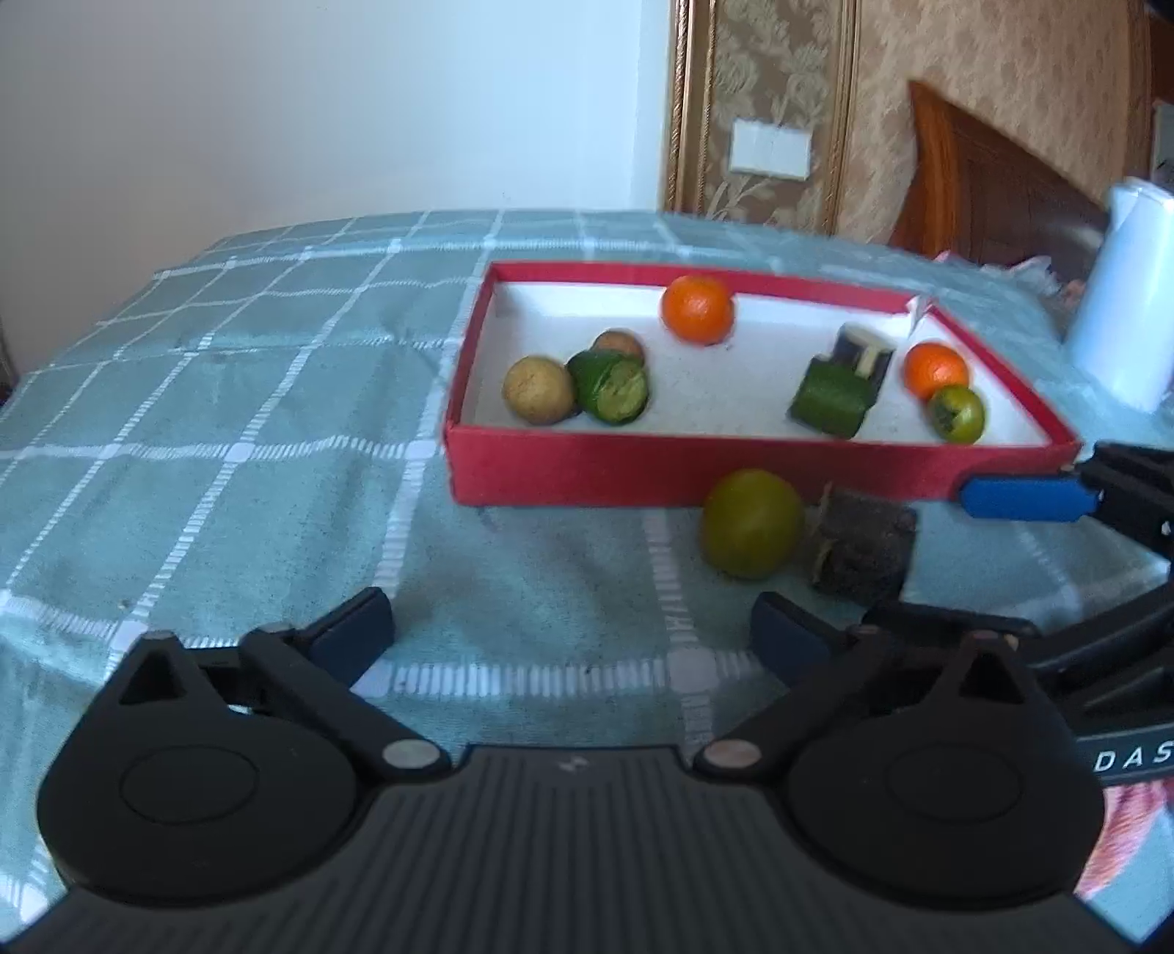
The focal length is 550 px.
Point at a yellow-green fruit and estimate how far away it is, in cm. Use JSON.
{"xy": [752, 518], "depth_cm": 15.6}
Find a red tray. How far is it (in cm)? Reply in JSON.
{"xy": [715, 415], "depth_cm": 24.5}
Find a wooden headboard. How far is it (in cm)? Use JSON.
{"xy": [984, 200], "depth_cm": 92.5}
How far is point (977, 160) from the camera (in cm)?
87.6
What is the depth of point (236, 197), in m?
0.648
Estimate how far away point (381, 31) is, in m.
0.575
